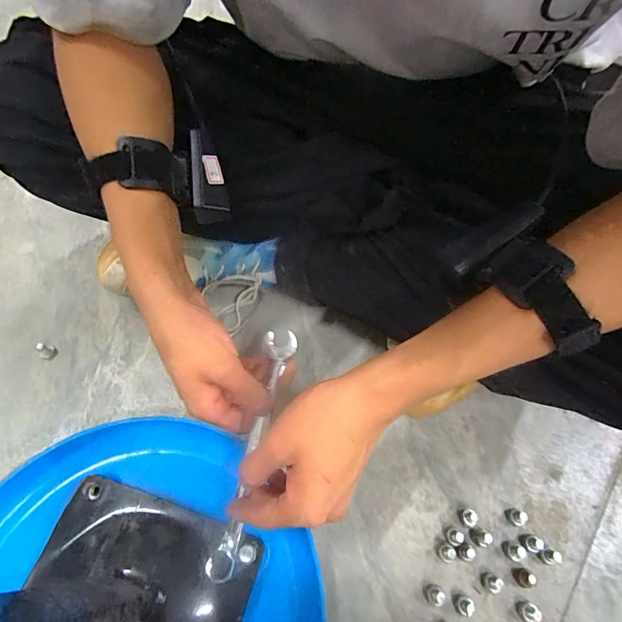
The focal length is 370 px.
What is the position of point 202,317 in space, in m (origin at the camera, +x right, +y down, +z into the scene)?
(-0.076, 0.005, 0.260)

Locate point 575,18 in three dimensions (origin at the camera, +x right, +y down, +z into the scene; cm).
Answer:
(13.5, -14.9, 19.1)

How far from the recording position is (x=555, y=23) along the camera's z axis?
19.6cm

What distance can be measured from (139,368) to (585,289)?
386mm

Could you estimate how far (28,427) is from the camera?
35.6 cm

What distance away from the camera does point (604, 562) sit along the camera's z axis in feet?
1.094

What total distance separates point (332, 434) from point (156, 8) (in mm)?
304

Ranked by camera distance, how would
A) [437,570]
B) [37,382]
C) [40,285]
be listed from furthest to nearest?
[40,285] > [37,382] > [437,570]

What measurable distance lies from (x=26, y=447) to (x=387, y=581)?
1.133 ft

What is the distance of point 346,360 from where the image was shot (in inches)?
16.21

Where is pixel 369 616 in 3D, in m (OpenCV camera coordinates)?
(0.048, 0.249, 0.305)

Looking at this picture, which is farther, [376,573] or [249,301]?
[249,301]

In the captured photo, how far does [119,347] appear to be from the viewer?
1.323 feet

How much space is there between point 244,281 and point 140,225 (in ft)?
0.529

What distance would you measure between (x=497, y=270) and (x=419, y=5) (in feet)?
0.520

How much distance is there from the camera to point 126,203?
0.262 m

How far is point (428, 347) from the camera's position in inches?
8.69

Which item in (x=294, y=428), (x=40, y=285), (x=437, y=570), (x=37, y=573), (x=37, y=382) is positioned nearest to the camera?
(x=294, y=428)

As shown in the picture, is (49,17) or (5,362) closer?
(49,17)

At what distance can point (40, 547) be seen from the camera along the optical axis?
1.021 ft

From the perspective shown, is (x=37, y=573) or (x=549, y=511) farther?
(x=549, y=511)

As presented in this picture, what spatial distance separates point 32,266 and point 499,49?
508mm

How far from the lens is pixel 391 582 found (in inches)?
12.35
